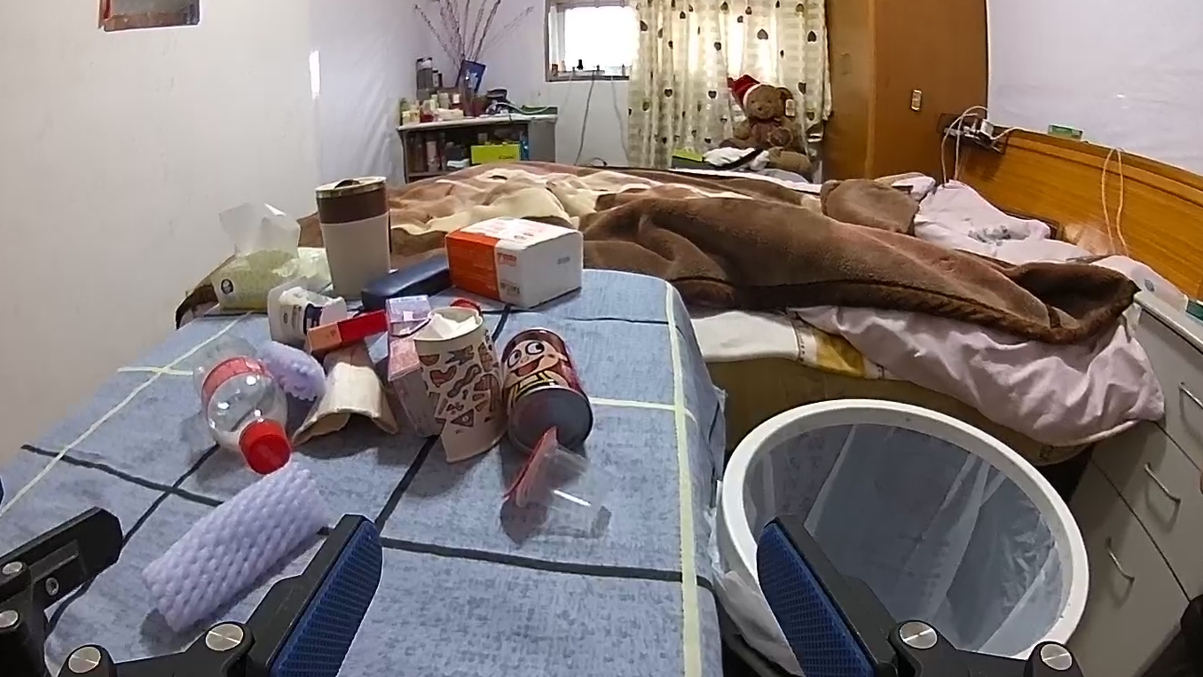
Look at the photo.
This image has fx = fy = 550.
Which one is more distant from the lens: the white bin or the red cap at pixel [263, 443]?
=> the white bin
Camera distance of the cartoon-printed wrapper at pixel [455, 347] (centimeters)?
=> 30.5 centimetres
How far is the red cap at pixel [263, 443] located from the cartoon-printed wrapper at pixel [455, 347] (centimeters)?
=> 12.7 centimetres
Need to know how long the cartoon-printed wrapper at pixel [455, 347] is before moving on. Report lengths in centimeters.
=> 9.2 centimetres
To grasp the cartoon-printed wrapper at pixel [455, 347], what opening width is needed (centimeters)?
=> 4.4 centimetres
